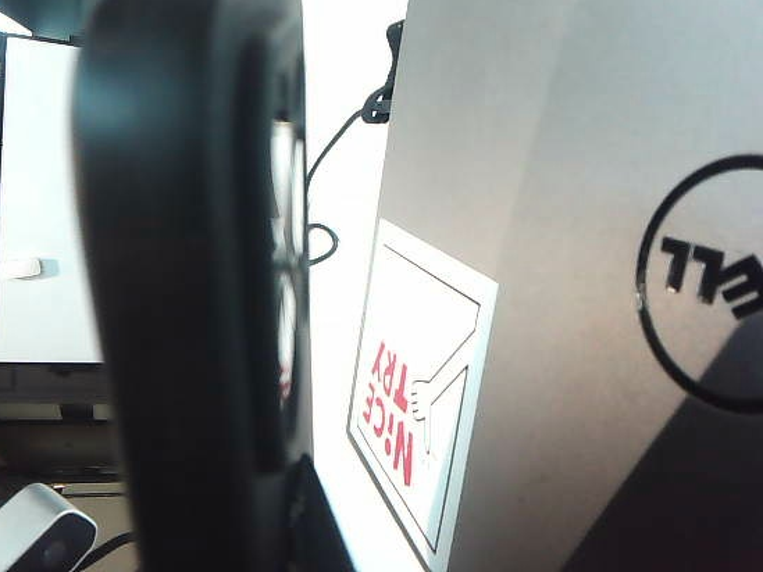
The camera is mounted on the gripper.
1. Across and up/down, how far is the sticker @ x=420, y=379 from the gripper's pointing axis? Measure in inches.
It's 1.5 in to the right and 2.6 in down.
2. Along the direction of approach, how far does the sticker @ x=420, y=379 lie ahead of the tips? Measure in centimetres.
Approximately 8.9 cm.
